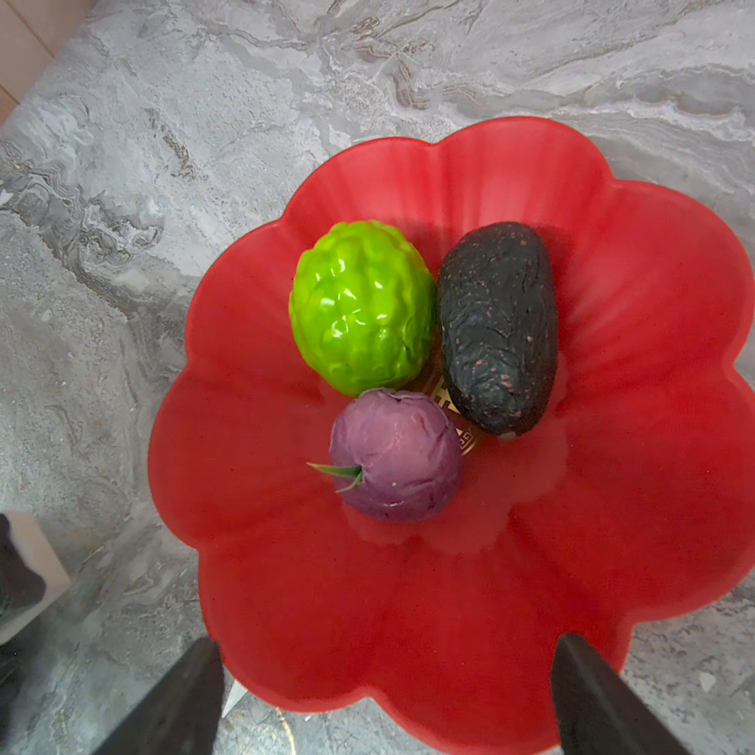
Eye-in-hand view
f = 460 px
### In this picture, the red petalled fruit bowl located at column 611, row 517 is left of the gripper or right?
Right.

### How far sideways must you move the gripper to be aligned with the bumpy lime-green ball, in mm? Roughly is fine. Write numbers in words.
Seven millimetres to the left.

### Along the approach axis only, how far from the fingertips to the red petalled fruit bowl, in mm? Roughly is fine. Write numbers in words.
Seventy-six millimetres.

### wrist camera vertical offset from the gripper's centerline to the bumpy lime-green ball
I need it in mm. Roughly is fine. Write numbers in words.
Thirty-four millimetres up.

